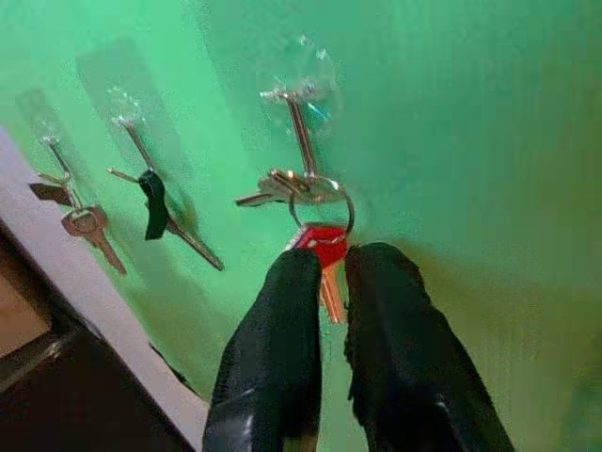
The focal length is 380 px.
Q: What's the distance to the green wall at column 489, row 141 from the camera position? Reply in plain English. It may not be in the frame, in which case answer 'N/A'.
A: The depth is 73 mm.
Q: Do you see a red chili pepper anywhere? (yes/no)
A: no
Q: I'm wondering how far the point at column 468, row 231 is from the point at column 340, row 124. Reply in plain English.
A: Around 39 mm, point to point.
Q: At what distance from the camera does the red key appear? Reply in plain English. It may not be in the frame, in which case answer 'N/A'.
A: About 113 mm from the camera.
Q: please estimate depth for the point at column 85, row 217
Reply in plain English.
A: It's 230 mm away.
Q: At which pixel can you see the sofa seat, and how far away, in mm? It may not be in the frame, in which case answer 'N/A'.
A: N/A
